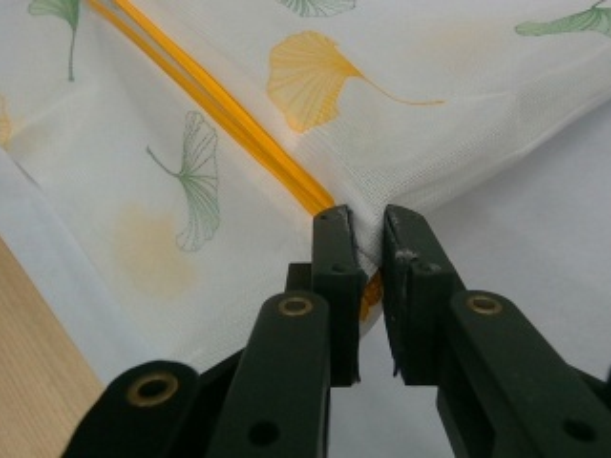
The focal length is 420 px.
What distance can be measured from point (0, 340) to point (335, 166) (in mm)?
186

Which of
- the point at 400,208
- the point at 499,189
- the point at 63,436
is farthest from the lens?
the point at 63,436

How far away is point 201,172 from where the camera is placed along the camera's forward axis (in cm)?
17.8

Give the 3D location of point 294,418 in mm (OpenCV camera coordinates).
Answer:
(-1, 23, 50)

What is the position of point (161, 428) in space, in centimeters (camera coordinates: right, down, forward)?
(-1.7, 2.4, 5.2)

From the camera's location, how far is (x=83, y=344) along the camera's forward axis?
17.7 centimetres

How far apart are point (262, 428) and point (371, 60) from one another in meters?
0.174

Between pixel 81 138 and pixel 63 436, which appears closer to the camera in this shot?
pixel 63 436

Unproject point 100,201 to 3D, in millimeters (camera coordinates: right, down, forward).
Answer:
(-94, -13, 200)

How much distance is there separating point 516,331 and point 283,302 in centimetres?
3.8

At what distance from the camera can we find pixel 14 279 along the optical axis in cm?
21.7

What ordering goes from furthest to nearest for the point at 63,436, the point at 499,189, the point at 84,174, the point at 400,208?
the point at 84,174 → the point at 63,436 → the point at 499,189 → the point at 400,208

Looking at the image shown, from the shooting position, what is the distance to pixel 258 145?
6.03 inches

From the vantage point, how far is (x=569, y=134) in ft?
0.526

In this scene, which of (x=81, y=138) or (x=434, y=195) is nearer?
(x=434, y=195)

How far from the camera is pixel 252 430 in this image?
49 millimetres

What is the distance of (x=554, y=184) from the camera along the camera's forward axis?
0.154m

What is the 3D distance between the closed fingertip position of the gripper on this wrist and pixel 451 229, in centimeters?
6.0

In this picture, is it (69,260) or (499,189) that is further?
(69,260)

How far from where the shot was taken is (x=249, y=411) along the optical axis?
5.1cm

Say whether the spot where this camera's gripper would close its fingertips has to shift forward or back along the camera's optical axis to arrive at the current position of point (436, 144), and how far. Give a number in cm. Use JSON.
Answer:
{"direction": "forward", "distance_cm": 2.1}

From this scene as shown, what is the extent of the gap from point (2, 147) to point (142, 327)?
136mm

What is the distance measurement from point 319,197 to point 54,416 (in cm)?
15.5

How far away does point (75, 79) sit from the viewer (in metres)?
0.224

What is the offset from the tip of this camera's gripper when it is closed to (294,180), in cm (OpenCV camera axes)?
(-2.2, -2.2, 2.6)

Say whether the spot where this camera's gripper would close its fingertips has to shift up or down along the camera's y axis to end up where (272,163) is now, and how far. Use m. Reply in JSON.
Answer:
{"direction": "up", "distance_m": 0.030}

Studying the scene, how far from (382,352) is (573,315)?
67 mm
